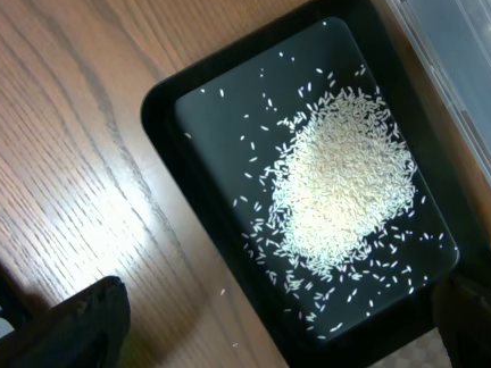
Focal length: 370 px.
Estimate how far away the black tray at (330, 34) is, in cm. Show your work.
Actual size: about 29.0 cm
Edge pixels: (243, 39), (408, 341)
Apparent size = sqrt((408 - 243)^2 + (341 - 39)^2) = 344 px
Distance = focal length * actual size / apparent size = 370 * 29.0 / 344 = 31.2 cm
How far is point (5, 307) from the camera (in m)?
0.286
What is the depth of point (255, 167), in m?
0.306
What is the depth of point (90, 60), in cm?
28.8
